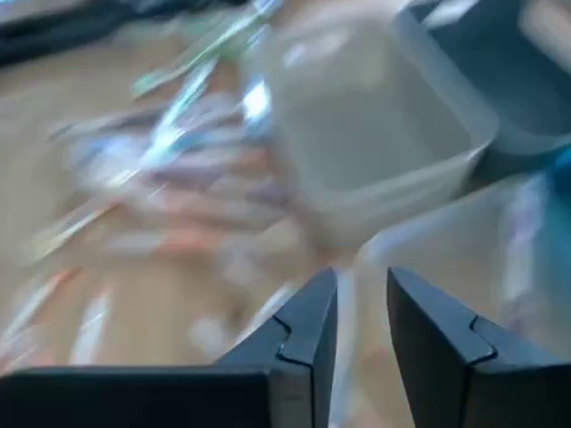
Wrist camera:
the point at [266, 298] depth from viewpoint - 30.0 centimetres.
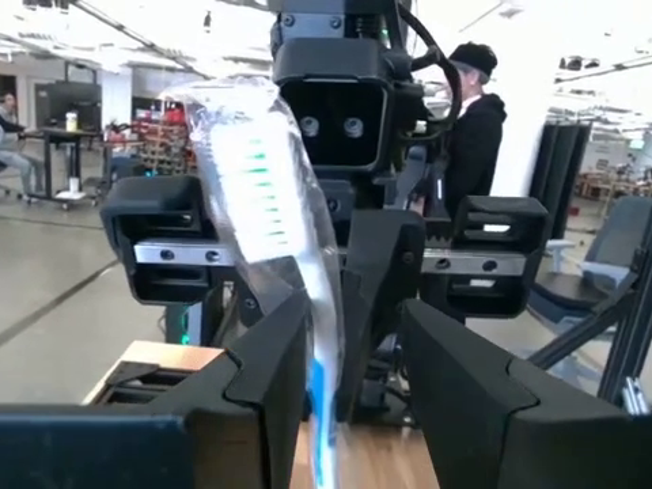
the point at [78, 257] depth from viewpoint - 376.3 centimetres.
